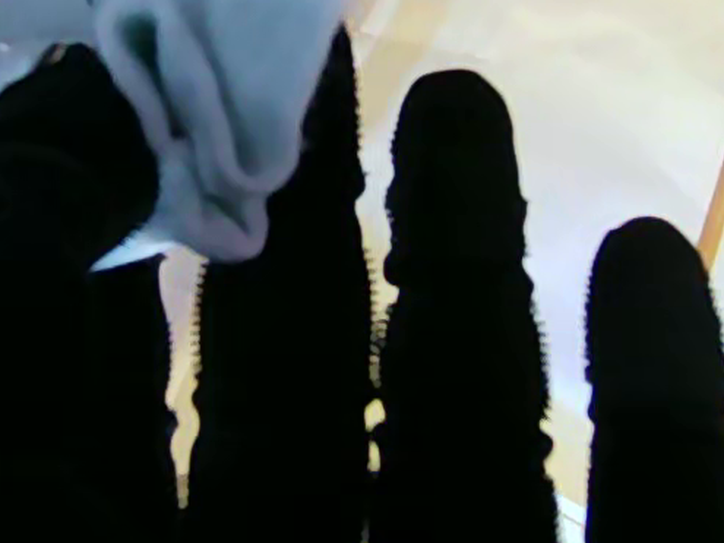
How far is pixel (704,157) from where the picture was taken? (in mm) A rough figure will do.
542mm

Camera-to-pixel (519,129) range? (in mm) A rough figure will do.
575mm

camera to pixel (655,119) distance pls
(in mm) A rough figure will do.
551mm

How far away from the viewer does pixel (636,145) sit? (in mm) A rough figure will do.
555mm

